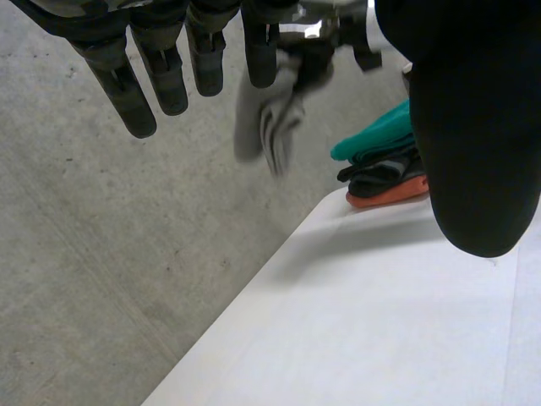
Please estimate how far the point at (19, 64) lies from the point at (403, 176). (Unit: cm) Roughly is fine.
72
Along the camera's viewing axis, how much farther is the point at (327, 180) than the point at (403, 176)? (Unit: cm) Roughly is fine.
44
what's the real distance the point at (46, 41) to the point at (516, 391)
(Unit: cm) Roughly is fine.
84
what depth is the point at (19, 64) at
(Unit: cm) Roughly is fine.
58
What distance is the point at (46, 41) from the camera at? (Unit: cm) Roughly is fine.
62
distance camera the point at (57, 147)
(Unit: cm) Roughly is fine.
59
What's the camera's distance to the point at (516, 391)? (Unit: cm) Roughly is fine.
26
